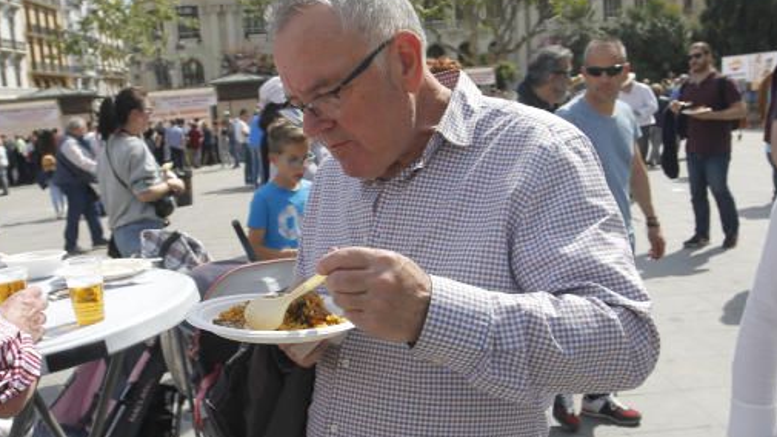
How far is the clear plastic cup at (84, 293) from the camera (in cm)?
222.9
